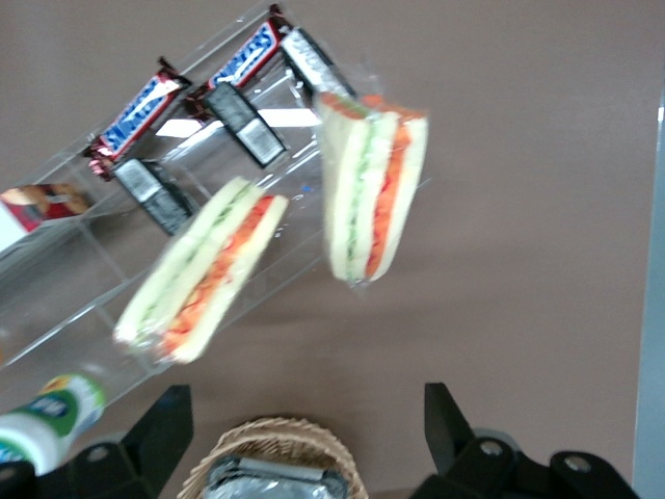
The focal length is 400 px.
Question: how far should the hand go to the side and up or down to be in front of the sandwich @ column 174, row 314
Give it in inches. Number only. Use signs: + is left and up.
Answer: (+3.5, +0.1)

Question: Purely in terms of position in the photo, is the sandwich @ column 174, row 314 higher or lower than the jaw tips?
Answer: higher

